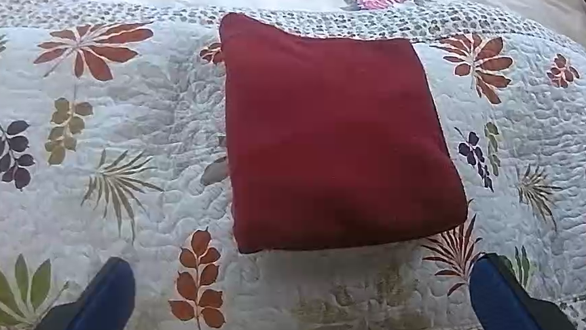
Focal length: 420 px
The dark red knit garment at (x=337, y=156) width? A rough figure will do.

23 cm

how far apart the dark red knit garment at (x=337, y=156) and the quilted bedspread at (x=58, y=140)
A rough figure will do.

33 cm

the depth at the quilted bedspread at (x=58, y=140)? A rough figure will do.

44 cm

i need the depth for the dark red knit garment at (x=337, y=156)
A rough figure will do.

40 cm

